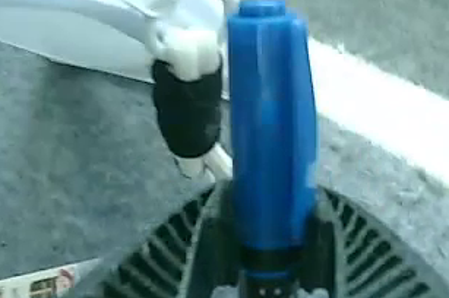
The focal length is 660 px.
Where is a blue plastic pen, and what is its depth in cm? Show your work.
Position in the image: (274, 114)
Opposite edges: (234, 214), (312, 212)
Size in pixels = √((312 - 234)² + (214 - 212)²) = 78 px
True size ≈ 1.4 cm
Depth = focal length × true size / size in pixels = 660 × 1.4 / 78 = 11.8 cm
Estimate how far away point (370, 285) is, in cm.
9.8
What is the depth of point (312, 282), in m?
0.118
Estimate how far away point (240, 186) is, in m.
0.117
